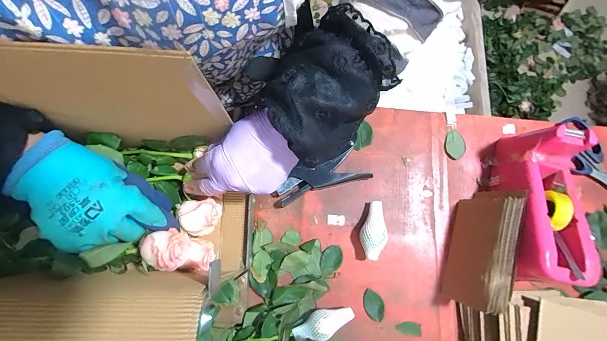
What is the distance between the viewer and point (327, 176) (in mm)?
419

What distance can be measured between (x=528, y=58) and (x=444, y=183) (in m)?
1.40

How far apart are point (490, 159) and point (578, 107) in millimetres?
1310

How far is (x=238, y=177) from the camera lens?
284 millimetres

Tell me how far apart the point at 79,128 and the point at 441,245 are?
19.07 inches

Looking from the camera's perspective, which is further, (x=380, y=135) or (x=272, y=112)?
(x=380, y=135)

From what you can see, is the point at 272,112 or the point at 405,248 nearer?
the point at 272,112

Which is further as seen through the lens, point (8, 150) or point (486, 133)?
point (486, 133)

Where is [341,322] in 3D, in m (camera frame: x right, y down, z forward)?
(0.050, 0.201, 0.377)

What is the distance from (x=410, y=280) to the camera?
0.41 m

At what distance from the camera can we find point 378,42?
0.23 metres

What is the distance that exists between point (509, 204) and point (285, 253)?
30.0 centimetres

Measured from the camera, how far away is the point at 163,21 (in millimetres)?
173

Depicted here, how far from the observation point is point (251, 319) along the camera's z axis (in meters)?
0.38

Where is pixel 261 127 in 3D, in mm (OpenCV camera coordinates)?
(-40, -41, 274)

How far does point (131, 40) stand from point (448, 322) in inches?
19.05

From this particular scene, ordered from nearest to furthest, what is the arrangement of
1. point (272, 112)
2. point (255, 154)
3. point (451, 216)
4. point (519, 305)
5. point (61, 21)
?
1. point (61, 21)
2. point (272, 112)
3. point (255, 154)
4. point (519, 305)
5. point (451, 216)

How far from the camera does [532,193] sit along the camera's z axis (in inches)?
14.19

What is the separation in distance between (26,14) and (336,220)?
14.77 inches

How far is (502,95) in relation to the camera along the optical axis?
126.3 cm

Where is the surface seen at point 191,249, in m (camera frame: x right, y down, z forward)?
(-0.130, 0.092, 0.331)

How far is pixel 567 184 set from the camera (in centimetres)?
36.4

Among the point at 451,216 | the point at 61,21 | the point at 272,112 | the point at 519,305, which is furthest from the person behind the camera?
the point at 451,216
